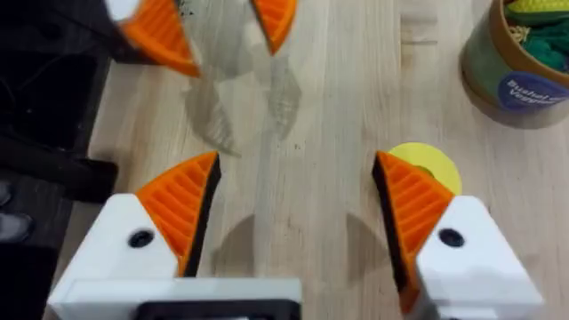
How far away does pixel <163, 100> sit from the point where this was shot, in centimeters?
39.1
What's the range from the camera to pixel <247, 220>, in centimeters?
34.9
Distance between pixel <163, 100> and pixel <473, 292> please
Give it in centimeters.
37.2
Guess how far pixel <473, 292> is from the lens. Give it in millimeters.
104
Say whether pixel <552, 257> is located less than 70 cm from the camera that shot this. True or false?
true
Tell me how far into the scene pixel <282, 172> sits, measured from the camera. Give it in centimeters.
36.2
